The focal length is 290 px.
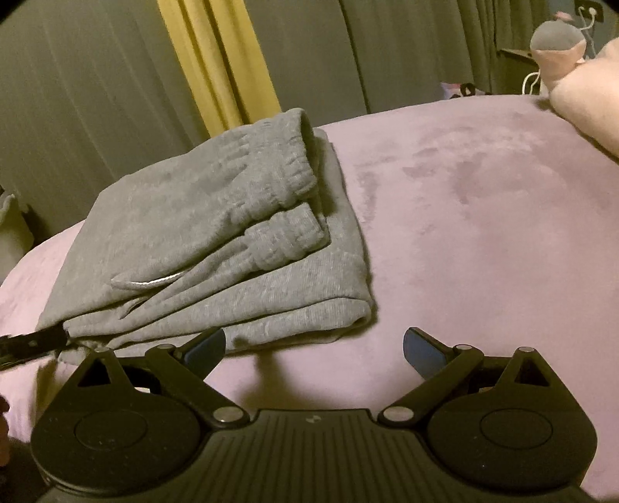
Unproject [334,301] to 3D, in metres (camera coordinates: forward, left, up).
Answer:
(0.167, -0.010, -0.022)

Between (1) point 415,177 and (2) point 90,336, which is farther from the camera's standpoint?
(1) point 415,177

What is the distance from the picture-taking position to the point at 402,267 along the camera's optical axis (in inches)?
7.73

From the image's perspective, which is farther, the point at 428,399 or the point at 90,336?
the point at 90,336

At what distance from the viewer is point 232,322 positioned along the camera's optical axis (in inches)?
6.88

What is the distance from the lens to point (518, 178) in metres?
0.22

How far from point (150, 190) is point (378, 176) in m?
0.26

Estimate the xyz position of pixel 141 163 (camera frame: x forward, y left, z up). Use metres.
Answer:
(1.016, 0.753, 0.435)

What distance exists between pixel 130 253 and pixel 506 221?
320 millimetres

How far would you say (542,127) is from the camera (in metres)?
0.27

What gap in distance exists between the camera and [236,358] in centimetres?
18.4

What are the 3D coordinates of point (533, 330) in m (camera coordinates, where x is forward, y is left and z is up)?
(0.139, -0.135, -0.041)

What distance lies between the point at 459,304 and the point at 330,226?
3.96 inches

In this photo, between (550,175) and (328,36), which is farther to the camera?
(328,36)

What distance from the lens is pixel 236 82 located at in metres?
0.87

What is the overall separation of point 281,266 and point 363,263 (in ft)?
0.18

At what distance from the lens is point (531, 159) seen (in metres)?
0.23

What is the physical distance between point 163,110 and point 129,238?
0.95m

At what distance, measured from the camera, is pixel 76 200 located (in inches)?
41.59

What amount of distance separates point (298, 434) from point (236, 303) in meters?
0.13

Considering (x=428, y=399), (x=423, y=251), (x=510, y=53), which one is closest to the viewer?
(x=428, y=399)

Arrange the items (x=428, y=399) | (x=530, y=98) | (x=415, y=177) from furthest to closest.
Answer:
(x=530, y=98), (x=415, y=177), (x=428, y=399)

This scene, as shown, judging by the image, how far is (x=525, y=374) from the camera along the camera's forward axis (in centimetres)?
7.1
